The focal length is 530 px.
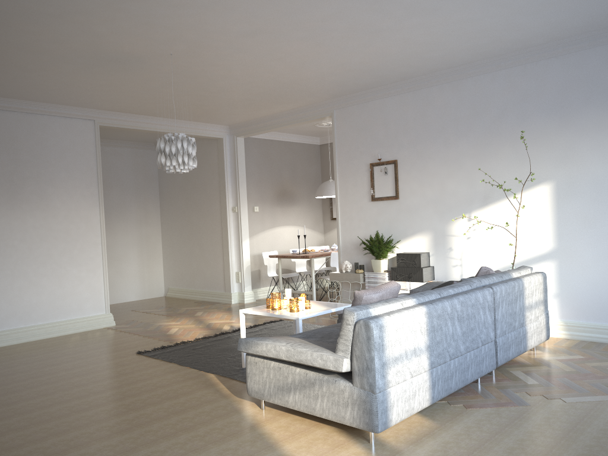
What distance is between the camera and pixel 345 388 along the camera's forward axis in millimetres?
2894

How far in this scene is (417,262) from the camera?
5.89m

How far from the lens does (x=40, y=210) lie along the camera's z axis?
6.27m

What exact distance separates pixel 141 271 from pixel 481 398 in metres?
7.15

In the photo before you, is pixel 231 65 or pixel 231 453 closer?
pixel 231 453

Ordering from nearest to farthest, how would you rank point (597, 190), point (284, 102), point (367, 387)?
point (367, 387)
point (597, 190)
point (284, 102)

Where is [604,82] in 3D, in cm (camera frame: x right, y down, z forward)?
(268, -137, 470)

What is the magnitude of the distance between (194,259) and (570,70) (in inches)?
247

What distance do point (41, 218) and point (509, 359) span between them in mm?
5338

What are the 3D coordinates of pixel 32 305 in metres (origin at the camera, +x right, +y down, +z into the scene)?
(-3.19, 0.81, 6.19)

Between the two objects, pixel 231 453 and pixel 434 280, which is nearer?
pixel 231 453

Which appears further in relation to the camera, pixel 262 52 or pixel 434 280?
pixel 434 280

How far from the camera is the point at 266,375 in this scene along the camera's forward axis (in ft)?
11.0

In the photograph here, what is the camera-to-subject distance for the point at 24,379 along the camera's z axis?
4517 millimetres

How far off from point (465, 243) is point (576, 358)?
5.67 feet

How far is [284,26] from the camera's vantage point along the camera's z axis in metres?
4.18

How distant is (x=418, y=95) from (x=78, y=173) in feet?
14.0

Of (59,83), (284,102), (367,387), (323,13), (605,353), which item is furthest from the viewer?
(284,102)

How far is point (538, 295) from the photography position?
4.44m

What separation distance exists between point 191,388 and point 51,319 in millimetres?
3176

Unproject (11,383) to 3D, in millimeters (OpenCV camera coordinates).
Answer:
(-2449, 1230, 4409)

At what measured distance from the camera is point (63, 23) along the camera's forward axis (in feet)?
12.8

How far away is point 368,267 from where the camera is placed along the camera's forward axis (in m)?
6.61
